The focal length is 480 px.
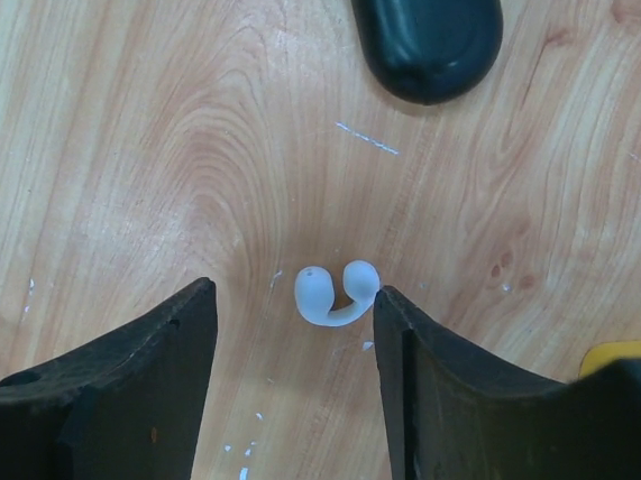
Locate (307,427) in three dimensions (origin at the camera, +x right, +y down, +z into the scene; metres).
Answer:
(-0.005, 0.069, 0.176)

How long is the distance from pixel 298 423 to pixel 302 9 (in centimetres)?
14.1

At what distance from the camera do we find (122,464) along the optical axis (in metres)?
0.075

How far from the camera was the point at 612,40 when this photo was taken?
0.487 ft

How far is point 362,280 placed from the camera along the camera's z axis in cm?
16.2

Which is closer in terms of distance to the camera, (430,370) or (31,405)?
(31,405)

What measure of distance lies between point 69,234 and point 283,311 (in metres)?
0.078

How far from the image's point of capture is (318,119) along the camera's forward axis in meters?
0.154

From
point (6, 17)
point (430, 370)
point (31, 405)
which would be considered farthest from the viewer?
point (6, 17)

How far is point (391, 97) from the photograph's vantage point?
0.501ft

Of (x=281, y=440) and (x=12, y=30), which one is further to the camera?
(x=281, y=440)

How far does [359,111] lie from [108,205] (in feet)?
0.293

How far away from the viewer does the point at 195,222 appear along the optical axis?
6.36 inches

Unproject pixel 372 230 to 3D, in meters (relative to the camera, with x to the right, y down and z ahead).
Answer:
(0.017, -0.003, 0.161)

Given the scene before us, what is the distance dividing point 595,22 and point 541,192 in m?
0.054

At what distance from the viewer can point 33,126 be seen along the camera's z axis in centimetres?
15.6

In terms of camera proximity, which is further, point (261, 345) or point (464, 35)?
point (261, 345)

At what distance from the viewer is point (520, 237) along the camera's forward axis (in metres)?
0.161

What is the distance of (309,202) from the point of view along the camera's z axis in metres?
0.160

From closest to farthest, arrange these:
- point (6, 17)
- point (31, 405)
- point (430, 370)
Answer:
point (31, 405), point (430, 370), point (6, 17)

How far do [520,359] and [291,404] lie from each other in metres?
0.083

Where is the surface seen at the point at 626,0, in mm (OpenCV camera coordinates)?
(93, -73, 146)

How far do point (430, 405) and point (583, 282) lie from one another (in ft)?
0.375
